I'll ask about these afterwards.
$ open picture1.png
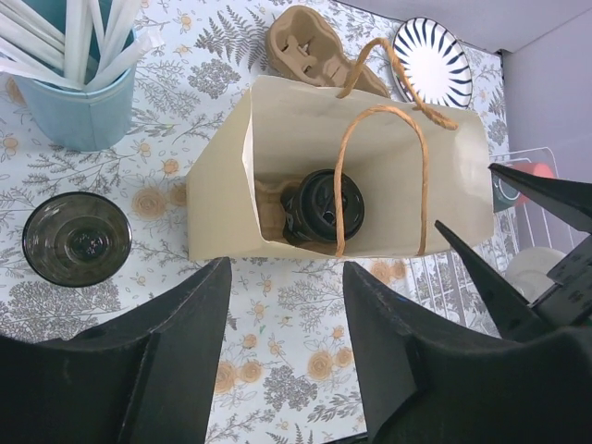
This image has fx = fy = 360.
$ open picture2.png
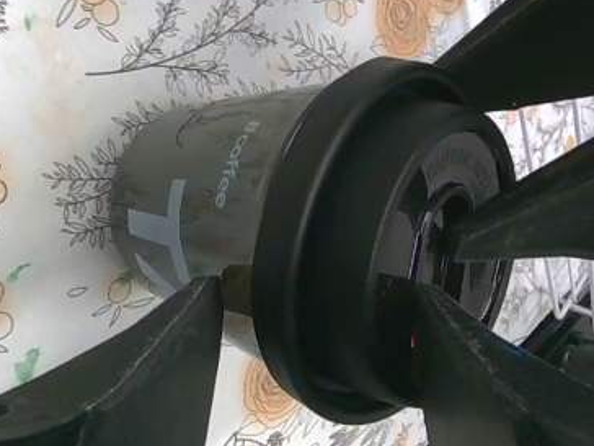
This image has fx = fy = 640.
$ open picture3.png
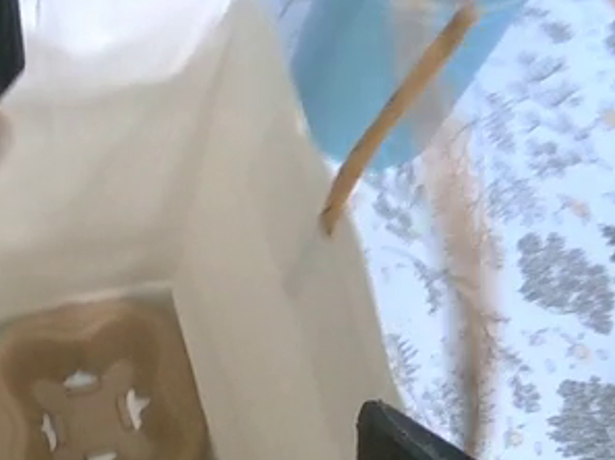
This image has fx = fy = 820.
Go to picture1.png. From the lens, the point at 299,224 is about 17.0in away.
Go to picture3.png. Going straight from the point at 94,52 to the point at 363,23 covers 8.8in.
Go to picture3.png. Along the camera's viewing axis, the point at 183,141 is 11.3in out.
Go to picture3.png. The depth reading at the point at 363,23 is 17.1in.
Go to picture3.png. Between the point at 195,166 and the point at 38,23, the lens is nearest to the point at 38,23.
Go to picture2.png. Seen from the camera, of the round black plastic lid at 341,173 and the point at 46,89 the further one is the point at 46,89.
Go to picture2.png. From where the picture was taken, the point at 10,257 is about 7.3in away.
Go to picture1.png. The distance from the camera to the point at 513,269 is 25.5in.
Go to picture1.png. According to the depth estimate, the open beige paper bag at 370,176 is 17.1in from the camera.
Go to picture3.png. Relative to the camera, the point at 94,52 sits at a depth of 9.3in.
